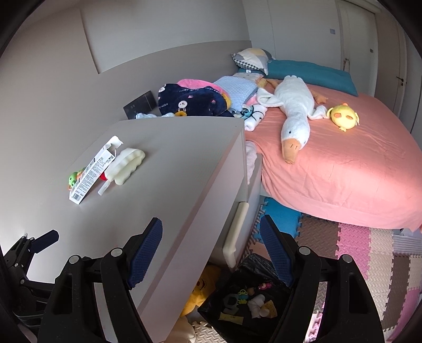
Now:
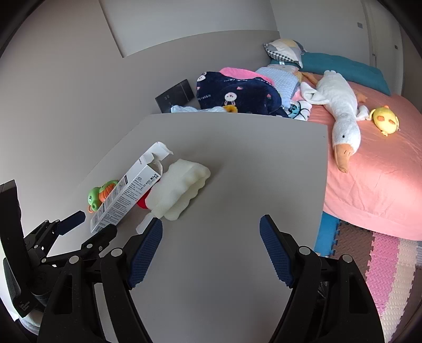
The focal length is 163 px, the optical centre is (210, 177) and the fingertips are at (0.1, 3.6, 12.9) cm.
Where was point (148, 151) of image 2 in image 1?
[108, 142]
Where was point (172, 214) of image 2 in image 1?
[119, 180]
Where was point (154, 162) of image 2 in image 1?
[111, 149]
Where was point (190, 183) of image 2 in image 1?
[129, 159]
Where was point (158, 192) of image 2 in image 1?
[112, 166]
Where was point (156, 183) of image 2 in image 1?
[112, 162]
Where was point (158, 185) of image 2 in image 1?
[112, 162]
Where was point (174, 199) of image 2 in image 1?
[119, 168]
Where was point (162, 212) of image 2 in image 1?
[112, 177]
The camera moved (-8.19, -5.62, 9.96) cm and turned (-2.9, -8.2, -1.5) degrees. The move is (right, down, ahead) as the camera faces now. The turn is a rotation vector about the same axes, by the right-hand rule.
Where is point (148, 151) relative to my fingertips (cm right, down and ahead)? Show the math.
Match in image 1: (108, 142)
Lens distortion: too large to triangulate
Estimated depth: about 19.0 cm
Right of the camera: about -7.7 cm
Down from the camera: about -3.3 cm
Offset = (right, down, depth) - fingertips = (-7.7, -3.3, 19.0) - (0.1, 3.6, 12.9) = (-7.8, -6.9, 6.1) cm
Between the fingers? no
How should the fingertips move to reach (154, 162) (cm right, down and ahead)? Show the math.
Match in image 1: (111, 149)
Lens distortion: too large to triangulate
Estimated depth: about 18.7 cm
Right of the camera: about -6.8 cm
Down from the camera: about -1.8 cm
Offset = (right, down, depth) - fingertips = (-6.8, -1.8, 18.7) - (0.1, 3.6, 12.9) = (-6.9, -5.4, 5.8) cm
Between the fingers? no
